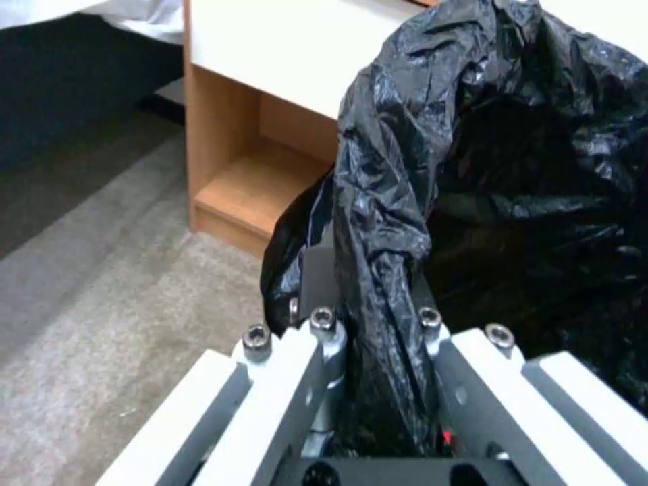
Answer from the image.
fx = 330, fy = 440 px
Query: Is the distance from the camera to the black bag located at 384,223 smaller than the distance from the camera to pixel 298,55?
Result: yes
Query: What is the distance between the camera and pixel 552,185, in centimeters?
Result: 16.4 cm or so.
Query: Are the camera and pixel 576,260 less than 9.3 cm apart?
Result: no
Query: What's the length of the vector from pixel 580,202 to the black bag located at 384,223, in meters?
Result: About 0.129 m apart.
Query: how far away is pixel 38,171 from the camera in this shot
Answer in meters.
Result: 0.725 m, roughly.
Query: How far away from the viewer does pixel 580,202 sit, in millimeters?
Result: Roughly 165 mm.
